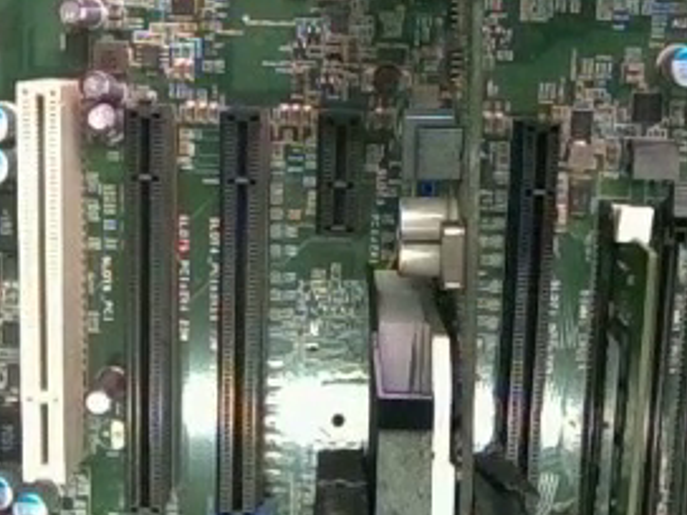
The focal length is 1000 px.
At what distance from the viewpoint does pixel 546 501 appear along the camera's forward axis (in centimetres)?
22.6

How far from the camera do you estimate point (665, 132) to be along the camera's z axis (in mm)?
209

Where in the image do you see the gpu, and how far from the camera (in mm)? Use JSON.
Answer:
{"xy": [418, 460], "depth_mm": 135}

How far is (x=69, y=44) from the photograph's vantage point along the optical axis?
8.35 inches

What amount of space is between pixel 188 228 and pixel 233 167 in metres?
0.017

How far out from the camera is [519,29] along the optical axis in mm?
206

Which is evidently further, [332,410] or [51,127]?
[332,410]

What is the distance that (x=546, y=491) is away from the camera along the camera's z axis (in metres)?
0.225

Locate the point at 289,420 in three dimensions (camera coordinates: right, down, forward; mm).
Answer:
(-12, 36, 226)

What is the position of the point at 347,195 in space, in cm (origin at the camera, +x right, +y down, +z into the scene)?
(0.1, -1.3, 21.4)

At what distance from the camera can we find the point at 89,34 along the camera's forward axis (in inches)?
8.32

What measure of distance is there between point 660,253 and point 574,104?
3.6 centimetres

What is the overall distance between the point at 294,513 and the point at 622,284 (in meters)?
0.090

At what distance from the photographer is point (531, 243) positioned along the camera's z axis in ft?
0.701

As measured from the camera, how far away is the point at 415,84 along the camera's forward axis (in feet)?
0.689

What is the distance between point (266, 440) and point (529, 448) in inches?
2.30

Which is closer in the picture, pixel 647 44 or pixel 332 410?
pixel 647 44
